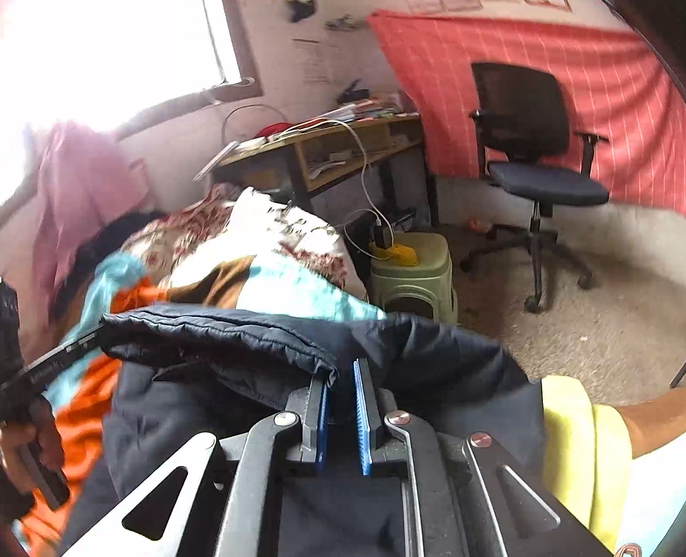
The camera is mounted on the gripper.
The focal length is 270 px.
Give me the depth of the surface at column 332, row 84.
approximately 1141 millimetres

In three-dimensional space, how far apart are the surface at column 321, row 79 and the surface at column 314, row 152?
approximately 778 millimetres

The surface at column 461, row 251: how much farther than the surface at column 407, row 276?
approximately 606 millimetres

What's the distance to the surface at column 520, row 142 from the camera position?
approximately 897 millimetres

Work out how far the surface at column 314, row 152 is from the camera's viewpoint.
approximately 679 millimetres

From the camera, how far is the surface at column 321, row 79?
approximately 1079 millimetres

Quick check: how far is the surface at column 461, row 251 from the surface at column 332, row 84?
approximately 1134 millimetres

